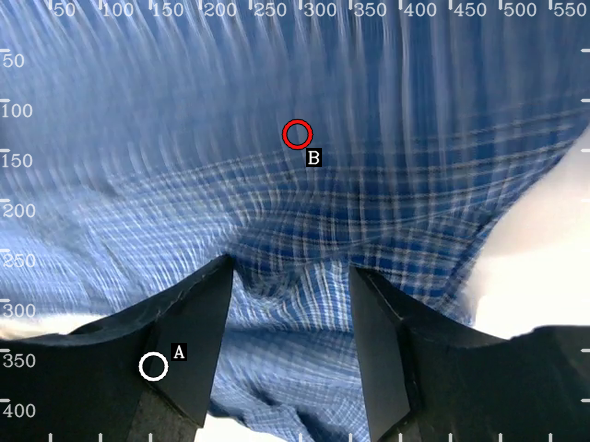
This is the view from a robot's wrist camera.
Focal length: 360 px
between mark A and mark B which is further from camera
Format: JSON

{"estimate": "mark B"}

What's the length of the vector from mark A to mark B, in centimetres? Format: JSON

{"estimate_cm": 7.4}

